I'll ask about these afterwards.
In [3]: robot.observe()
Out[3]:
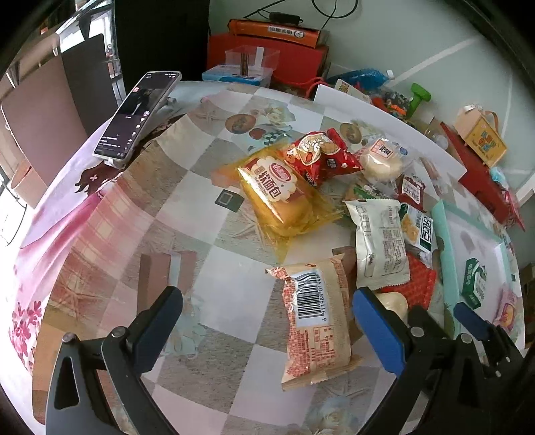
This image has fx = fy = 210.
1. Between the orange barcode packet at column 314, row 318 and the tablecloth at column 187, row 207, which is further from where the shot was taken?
The tablecloth
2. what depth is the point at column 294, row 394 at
12.4 cm
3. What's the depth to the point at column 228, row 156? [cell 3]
22.4 cm
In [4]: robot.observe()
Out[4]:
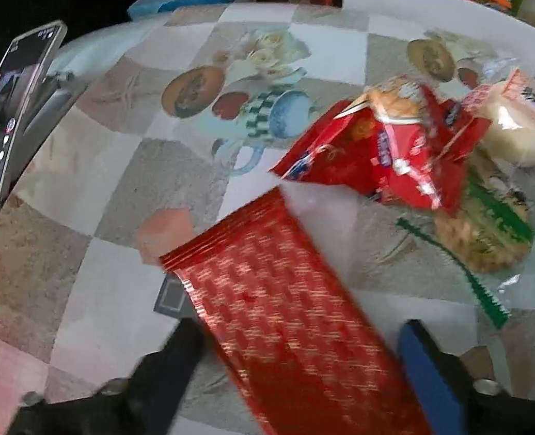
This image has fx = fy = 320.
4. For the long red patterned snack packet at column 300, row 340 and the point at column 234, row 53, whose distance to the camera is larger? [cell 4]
The point at column 234, row 53
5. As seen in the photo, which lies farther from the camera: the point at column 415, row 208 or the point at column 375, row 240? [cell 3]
The point at column 415, row 208
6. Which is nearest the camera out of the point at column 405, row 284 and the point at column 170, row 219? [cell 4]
The point at column 405, row 284
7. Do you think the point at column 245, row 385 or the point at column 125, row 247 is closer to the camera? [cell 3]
The point at column 245, row 385
